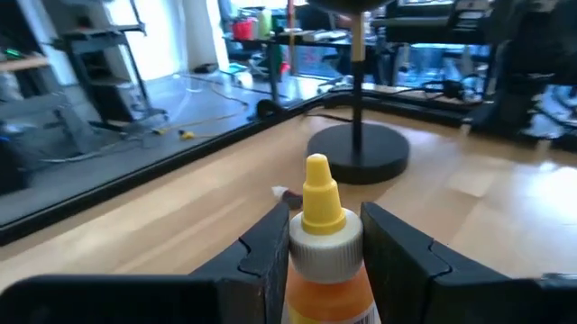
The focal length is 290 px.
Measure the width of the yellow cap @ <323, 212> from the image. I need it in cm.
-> 1.1 centimetres.
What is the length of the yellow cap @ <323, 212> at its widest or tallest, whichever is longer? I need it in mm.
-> 26 millimetres.
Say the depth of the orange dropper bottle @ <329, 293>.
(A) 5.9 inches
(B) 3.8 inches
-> B
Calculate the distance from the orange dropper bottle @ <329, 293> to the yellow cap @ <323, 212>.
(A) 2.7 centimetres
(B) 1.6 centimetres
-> A
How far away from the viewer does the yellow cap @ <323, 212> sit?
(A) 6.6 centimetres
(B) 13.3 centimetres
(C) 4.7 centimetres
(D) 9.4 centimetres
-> D
